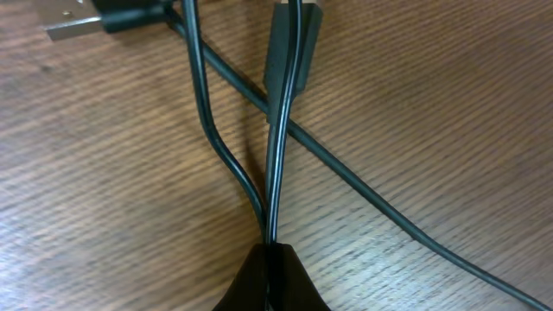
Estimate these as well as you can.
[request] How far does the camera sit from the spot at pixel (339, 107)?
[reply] 10.7 cm
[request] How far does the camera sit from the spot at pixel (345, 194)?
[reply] 10.8 cm
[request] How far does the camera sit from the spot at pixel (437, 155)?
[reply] 12.0 cm
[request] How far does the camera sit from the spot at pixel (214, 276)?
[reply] 9.6 cm
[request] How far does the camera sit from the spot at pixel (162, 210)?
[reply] 9.1 cm
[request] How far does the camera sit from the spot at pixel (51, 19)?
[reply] 8.1 cm
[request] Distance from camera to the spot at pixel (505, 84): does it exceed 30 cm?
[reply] No
